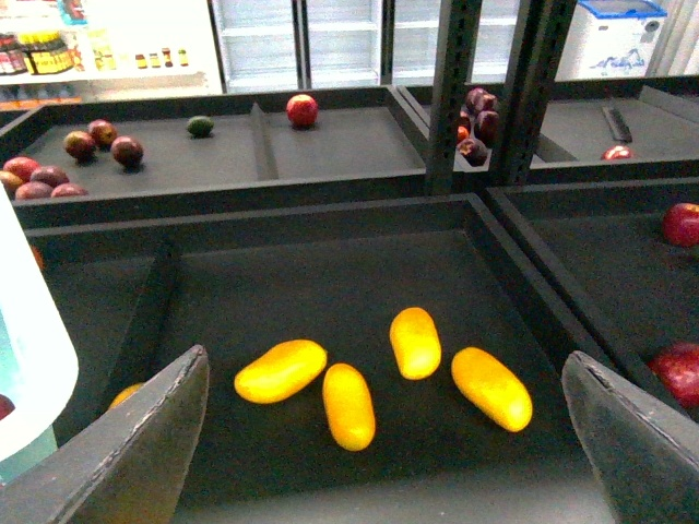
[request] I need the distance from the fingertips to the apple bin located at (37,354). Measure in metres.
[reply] 0.204
